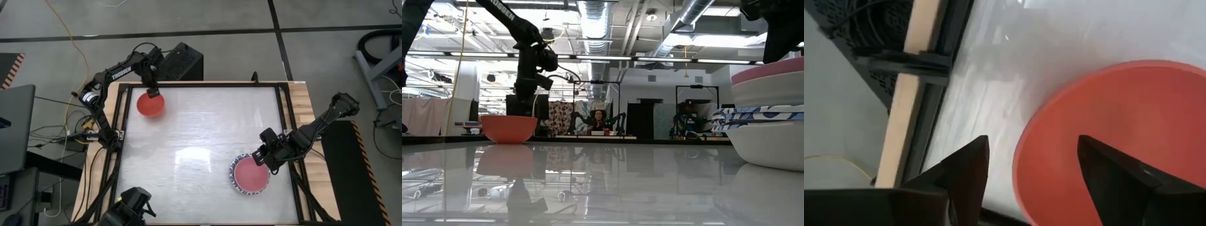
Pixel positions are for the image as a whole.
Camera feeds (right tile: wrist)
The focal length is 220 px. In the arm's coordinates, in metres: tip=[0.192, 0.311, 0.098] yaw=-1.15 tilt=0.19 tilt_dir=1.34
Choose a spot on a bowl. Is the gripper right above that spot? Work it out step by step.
Bowl: at (1171, 133)
Spot straight below the gripper: (1040, 108)
Offset right in the picture ≈ 0.110 m
Offset up in the picture ≈ -0.019 m
Picture right, in the arm's axes = (cos(yaw), sin(yaw)) = (cos(-1.15), sin(-1.15)) = (0.408, -0.913)
Picture up, in the arm's axes = (-sin(yaw), cos(yaw)) = (0.913, 0.408)
Move = offset right · picture right + offset up · picture up = 0.110 · (0.408, -0.913) + (-0.019) · (0.913, 0.408) = (0.028, -0.108) m
Goal = tip + move = (0.192, 0.311) + (0.028, -0.108) = (0.220, 0.203) m
Distance to move = √(0.028² + (-0.108)²) = 0.112 m
Lined up (within 0.02 m)? 0.112 ≥ 0.02, so no
